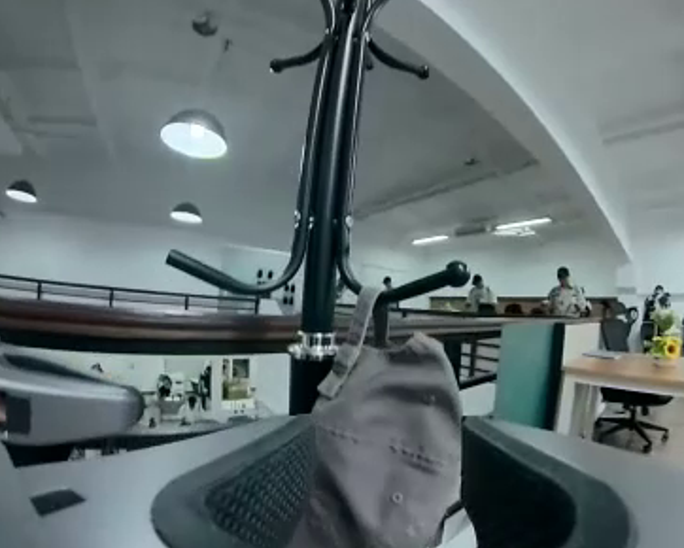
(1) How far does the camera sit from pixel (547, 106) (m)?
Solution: roughly 1.412 m
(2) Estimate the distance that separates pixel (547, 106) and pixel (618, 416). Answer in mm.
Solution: roughly 2608 mm
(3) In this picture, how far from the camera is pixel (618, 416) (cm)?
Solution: roughly 162.7 cm
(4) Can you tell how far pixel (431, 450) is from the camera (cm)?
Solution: roughly 17.2 cm
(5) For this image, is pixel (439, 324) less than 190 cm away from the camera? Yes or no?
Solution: yes
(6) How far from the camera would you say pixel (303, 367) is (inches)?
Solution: roughly 10.3 in
